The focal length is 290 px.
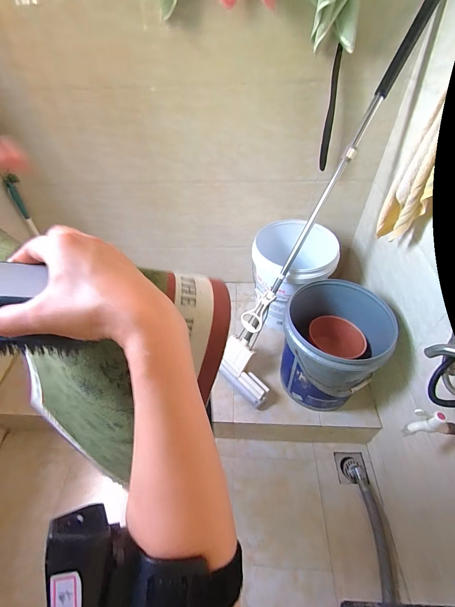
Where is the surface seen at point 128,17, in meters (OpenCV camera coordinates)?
(-0.260, -0.754, 0.760)

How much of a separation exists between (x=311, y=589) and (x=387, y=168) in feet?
4.328

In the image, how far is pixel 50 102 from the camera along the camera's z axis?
0.901 meters

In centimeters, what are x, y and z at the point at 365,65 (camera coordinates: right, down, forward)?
(39.7, -68.7, 83.5)

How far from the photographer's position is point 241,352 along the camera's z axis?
104.7 cm

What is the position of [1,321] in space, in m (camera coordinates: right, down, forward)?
(-0.138, 0.011, 0.177)

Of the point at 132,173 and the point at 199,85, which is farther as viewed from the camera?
the point at 132,173

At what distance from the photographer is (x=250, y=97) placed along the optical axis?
875mm

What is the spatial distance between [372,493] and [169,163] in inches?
52.26

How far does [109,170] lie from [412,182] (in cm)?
97.1

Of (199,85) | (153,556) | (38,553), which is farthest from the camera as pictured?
(38,553)

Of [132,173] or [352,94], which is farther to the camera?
[132,173]

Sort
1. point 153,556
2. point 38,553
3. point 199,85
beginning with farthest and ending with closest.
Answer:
point 38,553 > point 199,85 > point 153,556

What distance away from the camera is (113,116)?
0.934 meters

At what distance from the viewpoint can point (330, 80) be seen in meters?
0.844

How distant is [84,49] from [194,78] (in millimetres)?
322

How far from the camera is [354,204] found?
1105 mm

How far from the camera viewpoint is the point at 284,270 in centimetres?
95.1

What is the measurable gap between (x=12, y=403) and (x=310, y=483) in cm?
111.4

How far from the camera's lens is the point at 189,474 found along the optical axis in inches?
6.36

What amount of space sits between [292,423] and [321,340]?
0.301m

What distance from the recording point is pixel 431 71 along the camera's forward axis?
738 mm

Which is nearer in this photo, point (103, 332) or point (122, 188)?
point (103, 332)
